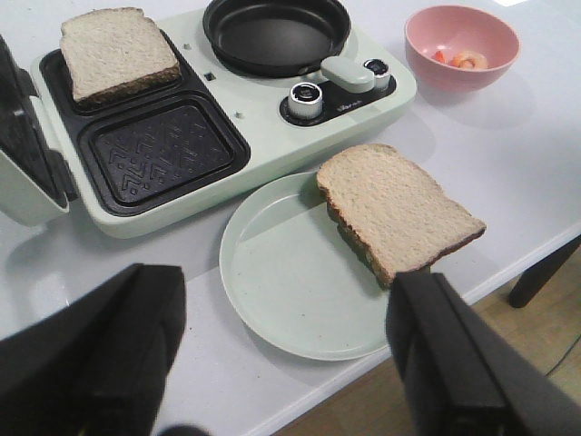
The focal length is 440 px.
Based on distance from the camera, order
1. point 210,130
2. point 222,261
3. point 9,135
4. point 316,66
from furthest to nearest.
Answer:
point 316,66 → point 210,130 → point 222,261 → point 9,135

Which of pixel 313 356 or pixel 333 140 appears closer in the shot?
pixel 313 356

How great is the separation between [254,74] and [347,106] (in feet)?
0.342

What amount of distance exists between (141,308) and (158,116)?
14.56 inches

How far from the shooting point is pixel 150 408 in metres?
0.086

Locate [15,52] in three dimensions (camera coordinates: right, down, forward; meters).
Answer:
(-0.354, -0.187, 0.576)

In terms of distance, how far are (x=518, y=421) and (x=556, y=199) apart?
1.512 feet

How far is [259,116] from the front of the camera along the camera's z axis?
17.12 inches

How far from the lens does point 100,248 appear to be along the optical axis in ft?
1.350

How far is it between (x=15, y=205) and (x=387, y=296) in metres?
0.291

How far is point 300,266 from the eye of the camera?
1.314ft

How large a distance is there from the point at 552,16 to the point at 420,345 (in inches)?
29.16

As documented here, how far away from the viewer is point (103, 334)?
85mm

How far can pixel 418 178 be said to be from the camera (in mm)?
424

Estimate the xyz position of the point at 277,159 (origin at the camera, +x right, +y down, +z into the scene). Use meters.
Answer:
(-0.013, -0.035, 0.408)

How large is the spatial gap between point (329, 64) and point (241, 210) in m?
0.166

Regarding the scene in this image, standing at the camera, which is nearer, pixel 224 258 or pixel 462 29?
pixel 224 258

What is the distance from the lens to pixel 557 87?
566 mm

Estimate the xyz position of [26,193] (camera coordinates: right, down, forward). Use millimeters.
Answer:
(-168, -3, 286)

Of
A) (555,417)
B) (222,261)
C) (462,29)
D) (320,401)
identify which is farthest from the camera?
(462,29)

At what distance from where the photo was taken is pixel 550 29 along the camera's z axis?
64.3 cm

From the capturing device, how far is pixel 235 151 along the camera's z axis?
408 mm

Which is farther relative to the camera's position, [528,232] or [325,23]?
[325,23]
